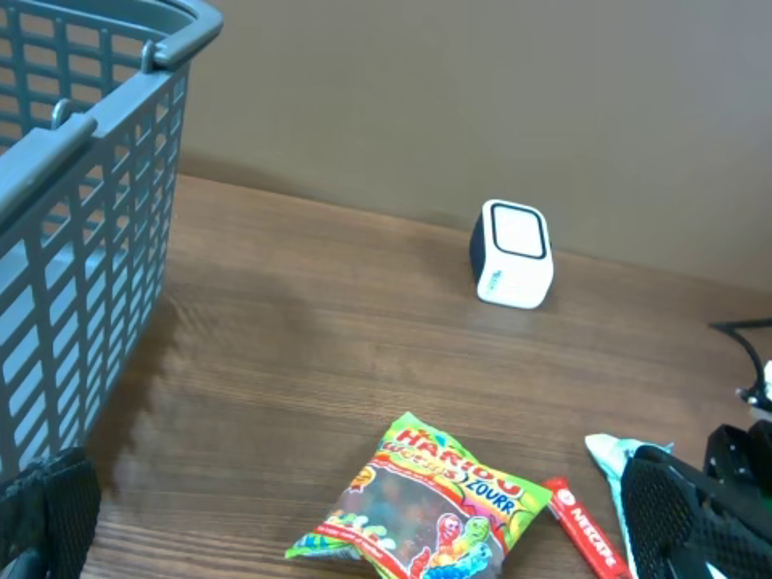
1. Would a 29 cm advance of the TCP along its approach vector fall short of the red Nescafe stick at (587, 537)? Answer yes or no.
No
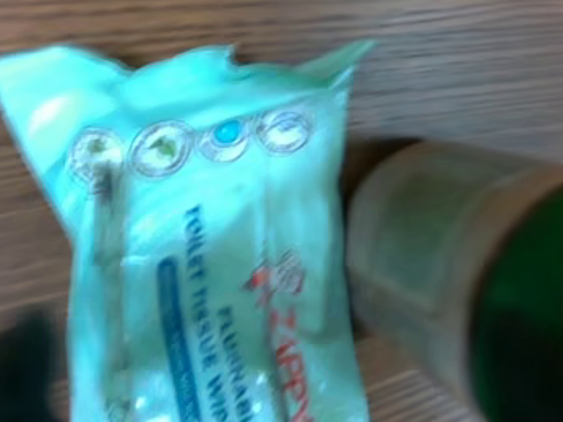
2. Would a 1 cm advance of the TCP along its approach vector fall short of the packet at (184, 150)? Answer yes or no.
Yes
